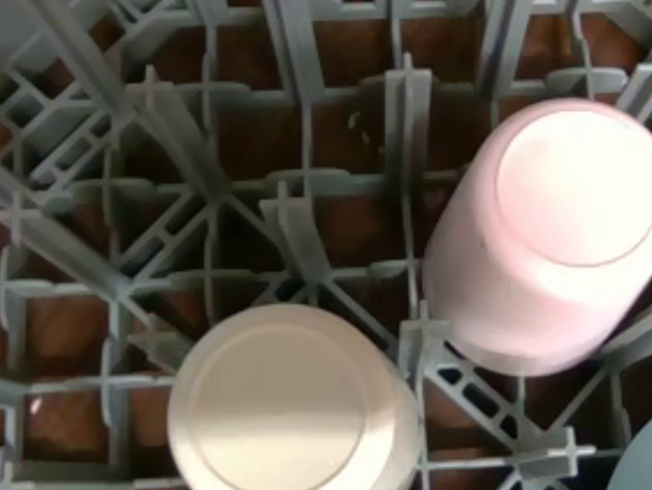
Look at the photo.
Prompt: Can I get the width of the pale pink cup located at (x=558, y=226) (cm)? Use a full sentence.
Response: In reality, the pale pink cup located at (x=558, y=226) is 5.7 centimetres wide.

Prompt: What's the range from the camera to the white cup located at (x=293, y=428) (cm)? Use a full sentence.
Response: The z-distance from the camera to the white cup located at (x=293, y=428) is 18.8 centimetres.

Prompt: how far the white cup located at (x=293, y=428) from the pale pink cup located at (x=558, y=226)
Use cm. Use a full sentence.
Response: The segment joining the white cup located at (x=293, y=428) and the pale pink cup located at (x=558, y=226) has a length of 8.7 centimetres.

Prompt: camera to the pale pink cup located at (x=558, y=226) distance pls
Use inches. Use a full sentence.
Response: The pale pink cup located at (x=558, y=226) appears at a camera distance of 7.9 inches.

